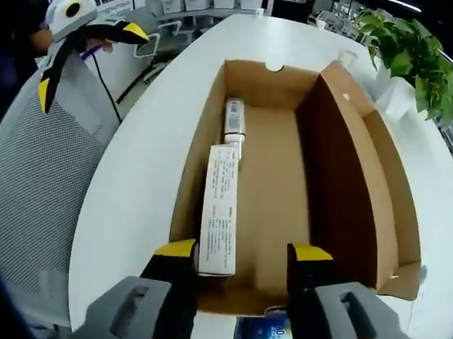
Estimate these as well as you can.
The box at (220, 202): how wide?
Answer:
27 millimetres
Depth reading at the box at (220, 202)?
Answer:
136 millimetres
